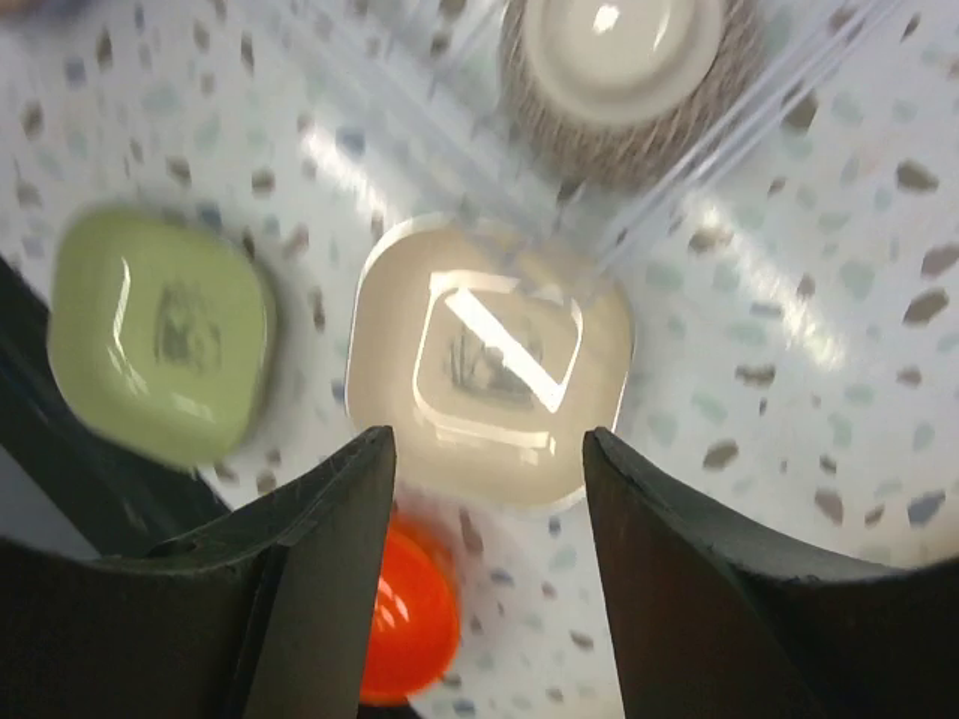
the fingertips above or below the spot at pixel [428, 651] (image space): above
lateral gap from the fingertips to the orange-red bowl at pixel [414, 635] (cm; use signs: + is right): -4.4
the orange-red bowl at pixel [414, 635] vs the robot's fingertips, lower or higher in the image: lower
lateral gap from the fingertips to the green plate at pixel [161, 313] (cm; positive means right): -20.9
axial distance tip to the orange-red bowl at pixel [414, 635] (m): 0.018
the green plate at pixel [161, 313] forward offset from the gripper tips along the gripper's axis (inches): 7.2
